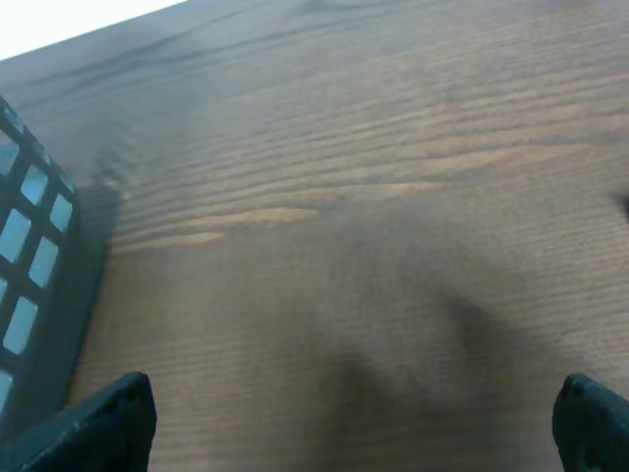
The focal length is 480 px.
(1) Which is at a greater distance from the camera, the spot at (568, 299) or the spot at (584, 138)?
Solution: The spot at (584, 138)
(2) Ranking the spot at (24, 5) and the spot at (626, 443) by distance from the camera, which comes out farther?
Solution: The spot at (24, 5)
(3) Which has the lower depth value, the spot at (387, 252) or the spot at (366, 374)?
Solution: The spot at (366, 374)
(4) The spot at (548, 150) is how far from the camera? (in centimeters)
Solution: Around 26.2 cm
